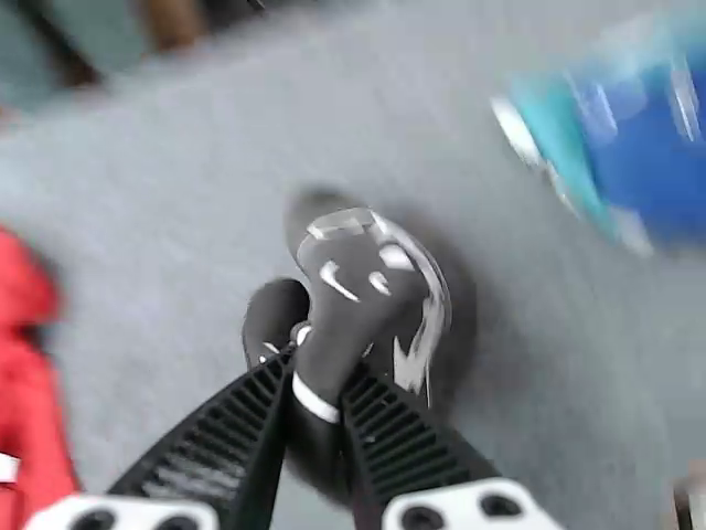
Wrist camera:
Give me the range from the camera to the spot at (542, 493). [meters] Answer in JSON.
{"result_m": 0.301}

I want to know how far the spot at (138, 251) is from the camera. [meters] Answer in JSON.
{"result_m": 0.402}

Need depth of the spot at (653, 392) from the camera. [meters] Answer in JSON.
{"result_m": 0.316}

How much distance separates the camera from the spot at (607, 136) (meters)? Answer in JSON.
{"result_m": 0.349}

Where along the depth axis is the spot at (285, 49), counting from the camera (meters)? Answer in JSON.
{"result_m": 0.481}

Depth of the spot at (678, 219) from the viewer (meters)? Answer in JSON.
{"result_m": 0.328}

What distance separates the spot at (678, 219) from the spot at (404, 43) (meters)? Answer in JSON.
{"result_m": 0.275}

